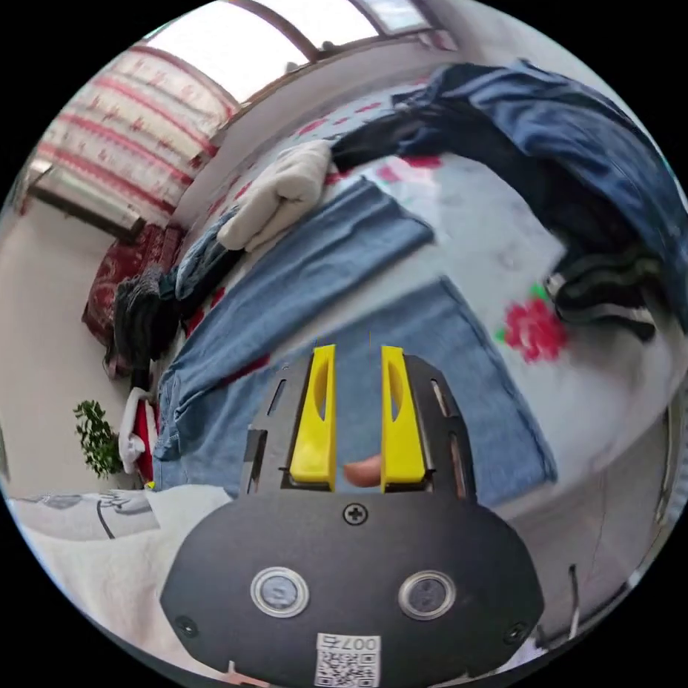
checking depth order, the point at (523, 285) or the point at (205, 336) nearer the camera?
Answer:
The point at (523, 285)
From where this photo was taken, how far away is the point at (504, 360)?
Answer:
18.5 centimeters
depth of the point at (428, 411)
Answer:
7.6 centimeters
